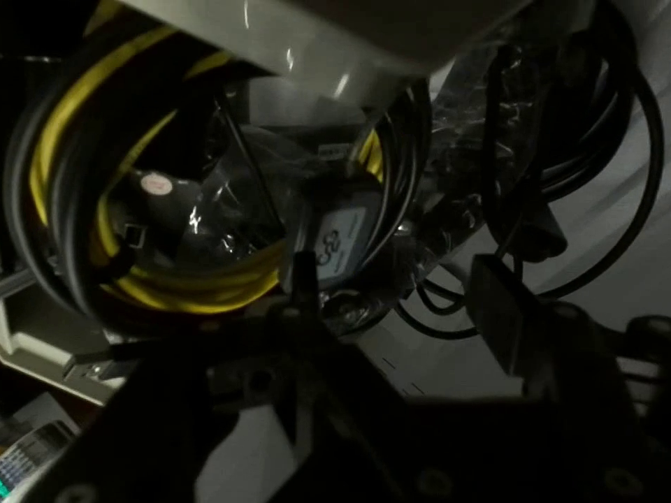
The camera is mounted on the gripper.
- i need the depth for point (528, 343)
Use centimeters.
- 12.9 centimeters.
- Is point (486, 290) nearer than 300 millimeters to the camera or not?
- Yes.
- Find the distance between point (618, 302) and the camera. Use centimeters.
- 36.8 centimeters.
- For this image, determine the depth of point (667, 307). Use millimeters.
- 352 millimeters.
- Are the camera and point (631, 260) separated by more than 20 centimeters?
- Yes.
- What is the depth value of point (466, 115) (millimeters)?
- 244 millimeters.
